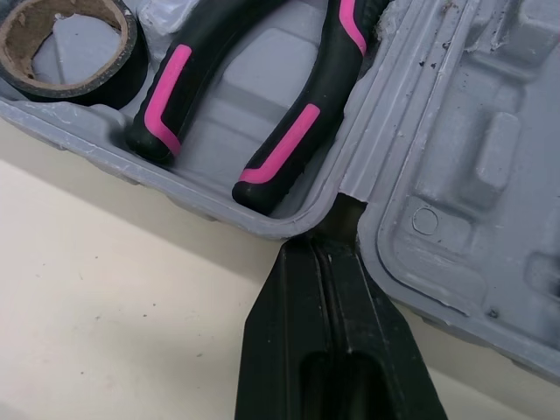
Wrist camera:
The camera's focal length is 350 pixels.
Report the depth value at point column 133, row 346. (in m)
0.097 m
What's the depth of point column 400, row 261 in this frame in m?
0.079 m
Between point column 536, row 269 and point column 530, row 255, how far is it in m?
0.004 m
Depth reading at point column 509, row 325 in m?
0.085 m
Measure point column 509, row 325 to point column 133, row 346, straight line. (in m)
0.100 m
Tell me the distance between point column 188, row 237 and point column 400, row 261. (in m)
0.060 m
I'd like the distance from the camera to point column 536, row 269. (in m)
0.094 m
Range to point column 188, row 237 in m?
0.102 m
